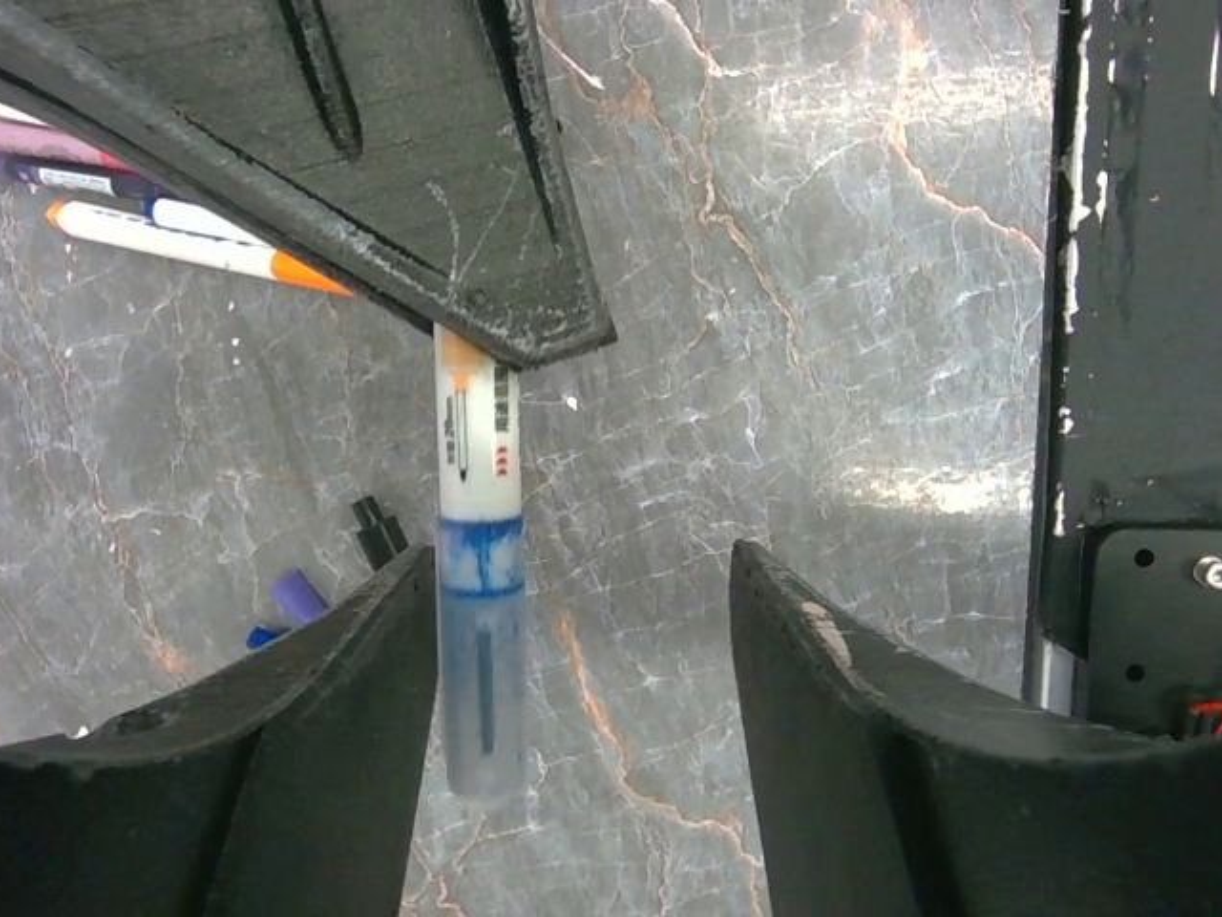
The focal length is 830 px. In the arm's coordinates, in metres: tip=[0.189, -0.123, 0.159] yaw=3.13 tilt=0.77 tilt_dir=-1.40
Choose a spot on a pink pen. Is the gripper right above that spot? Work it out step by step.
Pink pen: at (2, 134)
Where the gripper would land: (584, 564)
Offset right in the picture ~ -0.245 m
Offset up in the picture ~ 0.122 m
Picture right, in the arm's axes = (cos(yaw), sin(yaw)) = (cos(3.13), sin(3.13)) = (-1.000, 0.012)
Picture up, in the arm's axes = (-sin(yaw), cos(yaw)) = (-0.012, -1.000)
Move = offset right * picture right + offset up * picture up = -0.245 * (-1.000, 0.012) + 0.122 * (-0.012, -1.000) = (0.244, -0.125) m
Target = tip + move = (0.189, -0.123) + (0.244, -0.125) = (0.433, -0.248) m
Length of the move = sqrt(0.244**2 + (-0.125)**2) = 0.274 m
Lined up (within 0.02 m)? 0.274 >= 0.02, so no
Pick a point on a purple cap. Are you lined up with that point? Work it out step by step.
Purple cap: at (302, 595)
Where the gripper would land: (584, 564)
Offset right in the picture ~ -0.138 m
Offset up in the picture ~ -0.053 m
Picture right, in the arm's axes = (cos(yaw), sin(yaw)) = (cos(3.13), sin(3.13)) = (-1.000, 0.012)
Picture up, in the arm's axes = (-sin(yaw), cos(yaw)) = (-0.012, -1.000)
Move = offset right * picture right + offset up * picture up = -0.138 * (-1.000, 0.012) + (-0.053) * (-0.012, -1.000) = (0.139, 0.051) m
Target = tip + move = (0.189, -0.123) + (0.139, 0.051) = (0.328, -0.072) m
Length of the move = sqrt(0.139**2 + 0.051**2) = 0.148 m
Lined up (within 0.02 m)? 0.148 >= 0.02, so no
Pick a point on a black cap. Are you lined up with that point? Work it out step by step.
Black cap: at (377, 530)
Where the gripper would land: (584, 564)
Offset right in the picture ~ -0.106 m
Offset up in the picture ~ -0.026 m, ignoring height (the point only appears above the landing spot because of the viewpoint)
Picture right, in the arm's axes = (cos(yaw), sin(yaw)) = (cos(3.13), sin(3.13)) = (-1.000, 0.012)
Picture up, in the arm's axes = (-sin(yaw), cos(yaw)) = (-0.012, -1.000)
Move = offset right * picture right + offset up * picture up = -0.106 * (-1.000, 0.012) + (-0.026) * (-0.012, -1.000) = (0.106, 0.025) m
Target = tip + move = (0.189, -0.123) + (0.106, 0.025) = (0.295, -0.098) m
Length of the move = sqrt(0.106**2 + 0.025**2) = 0.109 m
Lined up (within 0.02 m)? 0.109 >= 0.02, so no
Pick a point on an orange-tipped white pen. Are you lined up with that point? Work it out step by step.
Orange-tipped white pen: at (184, 247)
Where the gripper would land: (584, 564)
Offset right in the picture ~ -0.174 m
Offset up in the picture ~ 0.078 m
Picture right, in the arm's axes = (cos(yaw), sin(yaw)) = (cos(3.13), sin(3.13)) = (-1.000, 0.012)
Picture up, in the arm's axes = (-sin(yaw), cos(yaw)) = (-0.012, -1.000)
Move = offset right * picture right + offset up * picture up = -0.174 * (-1.000, 0.012) + 0.078 * (-0.012, -1.000) = (0.173, -0.080) m
Target = tip + move = (0.189, -0.123) + (0.173, -0.080) = (0.362, -0.203) m
Length of the move = sqrt(0.173**2 + (-0.080)**2) = 0.191 m
Lined up (within 0.02 m)? 0.191 >= 0.02, so no
